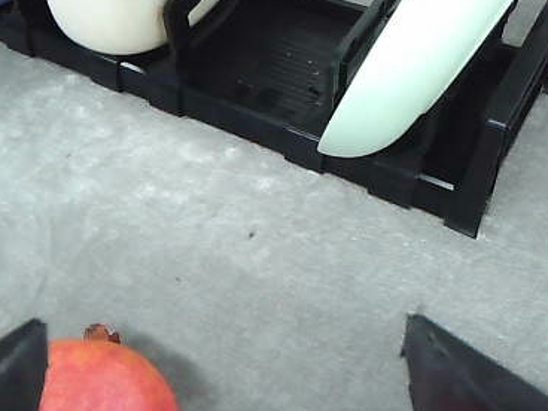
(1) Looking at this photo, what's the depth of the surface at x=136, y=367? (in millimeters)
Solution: Approx. 251mm.
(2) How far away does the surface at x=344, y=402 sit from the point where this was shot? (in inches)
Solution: Approx. 11.4in.
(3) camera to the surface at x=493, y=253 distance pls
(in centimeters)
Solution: Approx. 32.7cm.
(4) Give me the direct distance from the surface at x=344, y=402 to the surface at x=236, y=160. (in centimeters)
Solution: Approx. 14.7cm.
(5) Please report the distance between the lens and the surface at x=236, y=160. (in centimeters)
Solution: Approx. 37.6cm.
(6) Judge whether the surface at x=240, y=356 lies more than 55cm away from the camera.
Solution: Nope.
